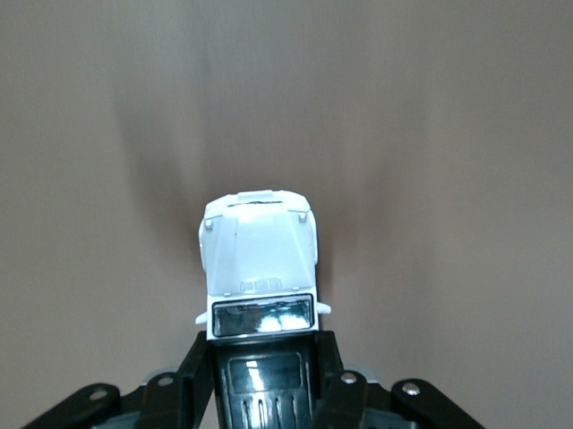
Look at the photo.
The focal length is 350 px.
Guess how far the white jeep toy near column 260, row 259 is from the lens. Answer in metres. Answer in a sentence.
=> From the lens, the white jeep toy near column 260, row 259 is about 0.139 metres away.
Compute the depth of the surface at column 230, row 372 in camera coordinates. Answer in metres. Answer in a sentence.
=> The distance between the lens and the surface at column 230, row 372 is 0.132 metres.
What is the direct line distance between the white jeep toy near column 260, row 259 and the surface at column 230, row 372, in metres? Answer in a sentence.
=> The estimated distance from the surface at column 230, row 372 to the white jeep toy near column 260, row 259 is 0.044 metres.
Quick one: depth of the surface at column 416, row 155, in metres? Answer in a sentence.
=> The surface at column 416, row 155 lies at roughly 0.171 metres from the camera.
Estimate how far from the lens the surface at column 530, row 42 is. Answer in metres. Answer in a sentence.
=> Seen from the camera, the surface at column 530, row 42 lies at a depth of 0.164 metres.
Please tell me the depth of the surface at column 361, row 142 as seen from the camera. Answer in metres. Answer in a sentence.
=> From the viewpoint of this photo, the surface at column 361, row 142 is 0.168 metres away.
Estimate the camera's range to the surface at column 202, row 373. Answer in metres. Answer in a sentence.
=> In this image, the depth of the surface at column 202, row 373 is roughly 0.134 metres.
At what distance from the camera does the surface at column 55, row 231 appear, in metres? Answer in a sentence.
=> The surface at column 55, row 231 is at a depth of 0.165 metres.
